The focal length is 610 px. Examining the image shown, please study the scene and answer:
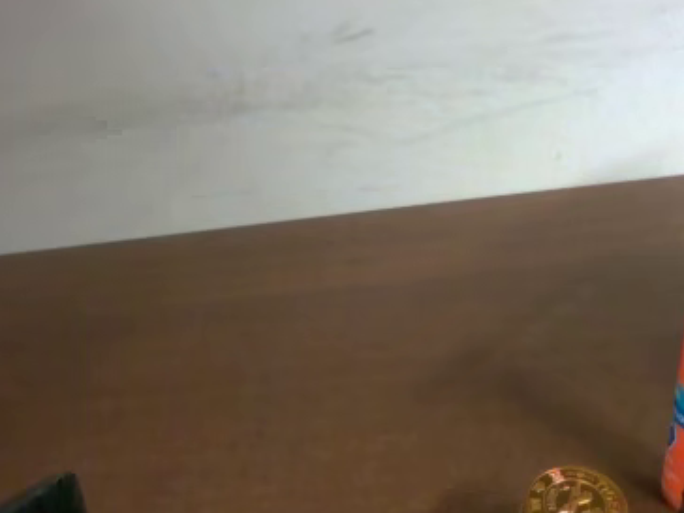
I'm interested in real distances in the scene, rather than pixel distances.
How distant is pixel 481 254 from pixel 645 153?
222mm

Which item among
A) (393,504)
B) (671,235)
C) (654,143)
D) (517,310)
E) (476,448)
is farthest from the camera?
(654,143)

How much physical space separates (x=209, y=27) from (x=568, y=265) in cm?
38.7

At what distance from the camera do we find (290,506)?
1.015ft

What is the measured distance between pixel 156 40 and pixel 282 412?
390 mm

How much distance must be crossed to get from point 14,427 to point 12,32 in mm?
383

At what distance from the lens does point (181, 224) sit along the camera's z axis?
674 mm

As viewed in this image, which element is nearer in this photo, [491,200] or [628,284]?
[628,284]

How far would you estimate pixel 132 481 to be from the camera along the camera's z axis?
1.138 ft

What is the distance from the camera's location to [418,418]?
1.151 ft

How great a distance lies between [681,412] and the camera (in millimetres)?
241

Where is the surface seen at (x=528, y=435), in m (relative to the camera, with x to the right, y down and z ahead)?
(0.102, 0.098, 0.323)

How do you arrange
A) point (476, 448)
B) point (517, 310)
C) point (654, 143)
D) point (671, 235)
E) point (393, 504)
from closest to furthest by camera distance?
1. point (393, 504)
2. point (476, 448)
3. point (517, 310)
4. point (671, 235)
5. point (654, 143)

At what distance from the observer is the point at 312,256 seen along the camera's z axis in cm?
56.8

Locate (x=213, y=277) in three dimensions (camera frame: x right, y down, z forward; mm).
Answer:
(-115, 19, 563)

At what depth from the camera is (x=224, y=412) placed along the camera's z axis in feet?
1.27

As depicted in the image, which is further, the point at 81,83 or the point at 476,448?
the point at 81,83

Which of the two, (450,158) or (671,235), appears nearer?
(671,235)

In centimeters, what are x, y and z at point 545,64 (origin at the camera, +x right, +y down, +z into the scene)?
(19.1, -17.9, 56.6)

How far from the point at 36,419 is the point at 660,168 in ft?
1.93

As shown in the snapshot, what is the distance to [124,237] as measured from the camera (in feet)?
2.26

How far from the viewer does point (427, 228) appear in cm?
58.1

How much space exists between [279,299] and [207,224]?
202 millimetres
